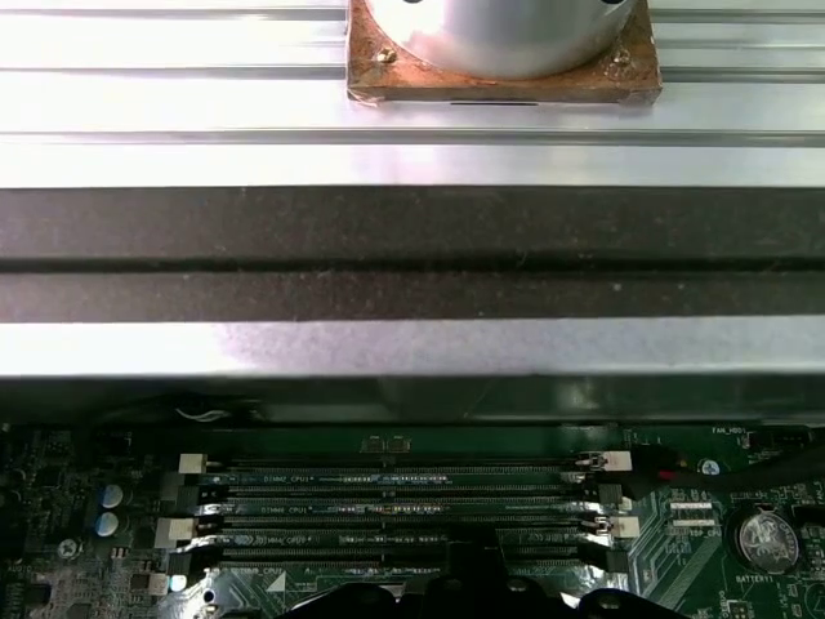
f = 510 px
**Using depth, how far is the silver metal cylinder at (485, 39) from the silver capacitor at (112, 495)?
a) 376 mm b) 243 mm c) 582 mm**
b

